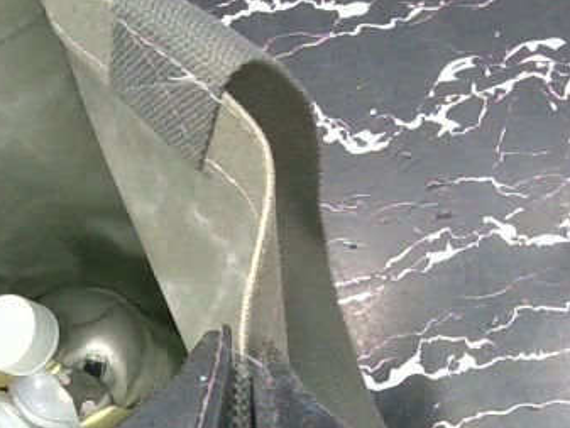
<question>what depth is the strap handle at (230,83) at
Use inches. Just the number. Not visible? Then just say "missing".</question>
<answer>5.9</answer>
<question>Camera distance of the point at (12,334) (inches)? Just the number.</question>
<answer>9.9</answer>
<question>Distance of the point at (85,144) from the lens (inches)? Just the number.</question>
<answer>9.9</answer>
